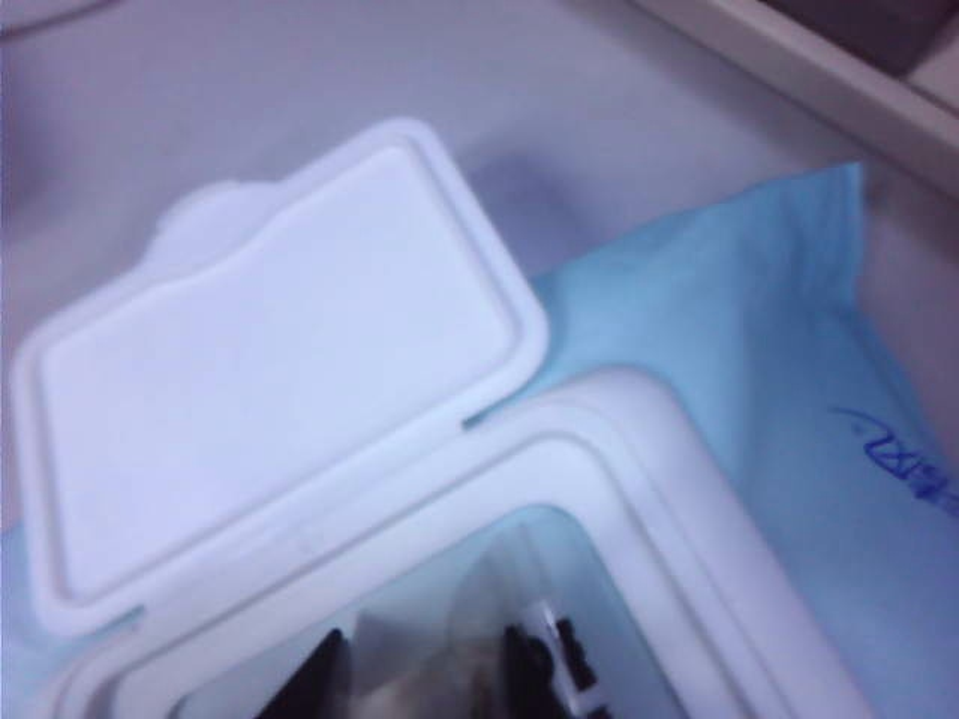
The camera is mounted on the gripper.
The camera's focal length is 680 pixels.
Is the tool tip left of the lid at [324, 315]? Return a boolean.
false
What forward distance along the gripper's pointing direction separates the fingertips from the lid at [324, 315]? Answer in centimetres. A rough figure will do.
4 cm
